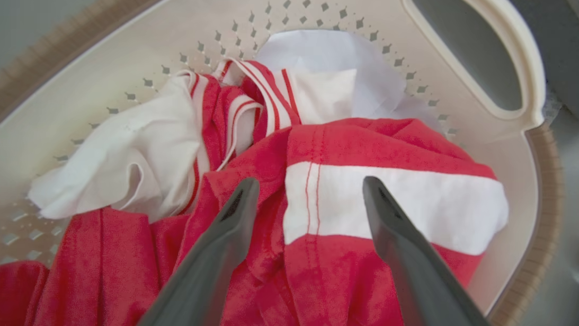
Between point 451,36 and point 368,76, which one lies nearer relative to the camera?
point 451,36

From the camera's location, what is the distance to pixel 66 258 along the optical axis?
13.1 centimetres

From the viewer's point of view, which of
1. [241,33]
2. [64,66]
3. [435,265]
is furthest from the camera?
[241,33]

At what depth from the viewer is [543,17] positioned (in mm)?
233

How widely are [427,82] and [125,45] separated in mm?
187

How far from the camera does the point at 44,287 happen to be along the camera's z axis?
0.405ft

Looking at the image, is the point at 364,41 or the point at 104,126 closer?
the point at 104,126

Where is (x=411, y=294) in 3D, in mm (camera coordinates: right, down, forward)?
(31, 34, 63)

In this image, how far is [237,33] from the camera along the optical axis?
0.189 metres

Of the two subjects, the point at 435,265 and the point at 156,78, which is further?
the point at 156,78

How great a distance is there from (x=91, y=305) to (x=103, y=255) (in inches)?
0.92

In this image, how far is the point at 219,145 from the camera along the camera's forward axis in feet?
0.621

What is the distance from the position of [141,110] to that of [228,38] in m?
0.079

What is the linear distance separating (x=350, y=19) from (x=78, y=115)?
0.186m

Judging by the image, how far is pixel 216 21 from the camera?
170 millimetres

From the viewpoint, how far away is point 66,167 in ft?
0.470

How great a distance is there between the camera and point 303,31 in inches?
8.12

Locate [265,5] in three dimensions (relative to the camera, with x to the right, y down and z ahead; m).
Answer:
(-0.017, -0.109, 0.178)

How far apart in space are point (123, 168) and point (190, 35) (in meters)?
0.091

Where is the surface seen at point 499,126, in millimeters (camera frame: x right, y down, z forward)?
(127, -22, 145)

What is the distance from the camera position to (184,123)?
6.79 inches

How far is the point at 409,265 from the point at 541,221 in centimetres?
11.9

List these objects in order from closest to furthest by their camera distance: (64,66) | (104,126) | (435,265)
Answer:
(435,265), (64,66), (104,126)
